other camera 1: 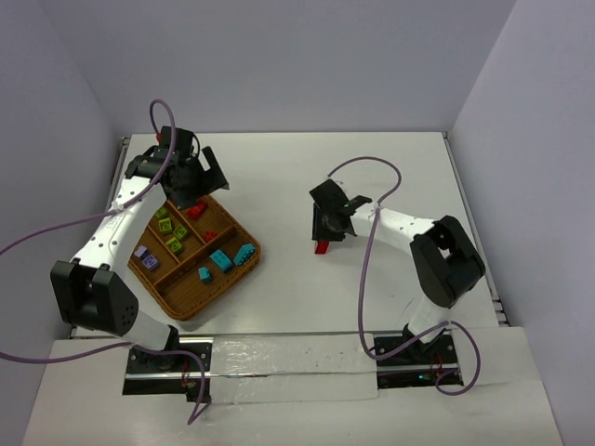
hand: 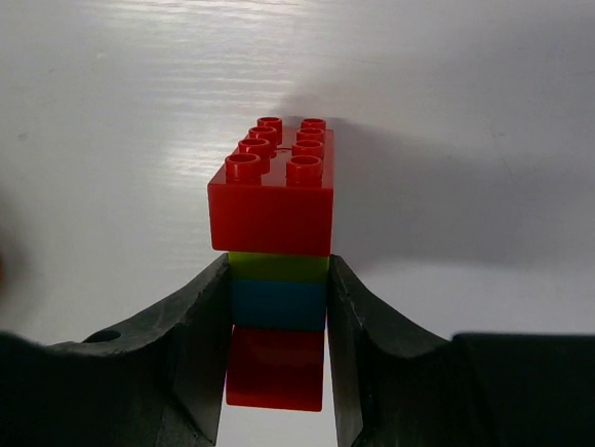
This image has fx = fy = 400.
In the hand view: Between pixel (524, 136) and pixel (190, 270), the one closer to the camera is pixel (524, 136).
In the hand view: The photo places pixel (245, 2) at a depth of 145mm.
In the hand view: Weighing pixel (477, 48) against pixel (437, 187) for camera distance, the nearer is pixel (477, 48).
